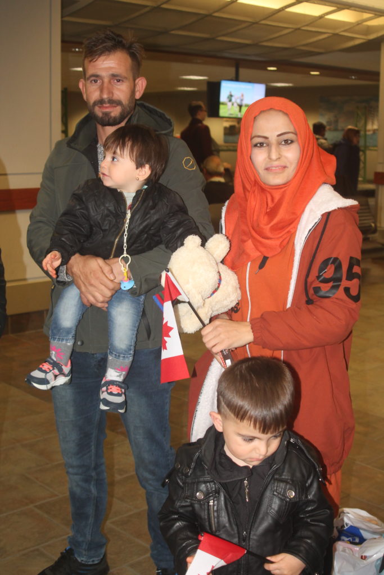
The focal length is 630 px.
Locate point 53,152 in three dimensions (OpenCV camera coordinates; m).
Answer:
(-0.50, -0.49, 2.28)

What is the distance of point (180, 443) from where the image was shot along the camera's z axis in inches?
146

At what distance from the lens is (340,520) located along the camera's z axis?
7.47 feet

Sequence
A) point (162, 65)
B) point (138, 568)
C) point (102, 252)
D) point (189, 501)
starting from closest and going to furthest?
point (189, 501) → point (102, 252) → point (138, 568) → point (162, 65)

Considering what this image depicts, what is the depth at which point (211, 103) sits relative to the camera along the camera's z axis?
11836mm

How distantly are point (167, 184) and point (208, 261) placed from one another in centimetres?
46

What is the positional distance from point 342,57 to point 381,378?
9.57 m

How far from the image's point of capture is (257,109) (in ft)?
6.35

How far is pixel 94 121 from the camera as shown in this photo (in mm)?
2289

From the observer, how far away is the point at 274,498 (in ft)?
5.54

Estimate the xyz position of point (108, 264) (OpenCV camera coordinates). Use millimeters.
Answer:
(-269, -73, 2035)

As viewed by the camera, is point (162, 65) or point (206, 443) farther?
point (162, 65)

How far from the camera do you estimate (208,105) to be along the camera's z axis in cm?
1191

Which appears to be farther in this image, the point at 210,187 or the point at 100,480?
the point at 210,187

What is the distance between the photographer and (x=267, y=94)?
19875 millimetres

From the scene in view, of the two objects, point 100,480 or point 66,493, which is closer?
point 100,480

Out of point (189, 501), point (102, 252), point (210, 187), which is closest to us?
point (189, 501)

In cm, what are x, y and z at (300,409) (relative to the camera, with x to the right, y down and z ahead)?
(32, 36, 187)

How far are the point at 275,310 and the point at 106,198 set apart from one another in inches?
26.0

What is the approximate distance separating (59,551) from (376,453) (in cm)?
190

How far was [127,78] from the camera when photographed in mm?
2172

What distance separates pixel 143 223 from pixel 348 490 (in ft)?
6.51

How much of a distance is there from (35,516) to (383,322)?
4400 millimetres
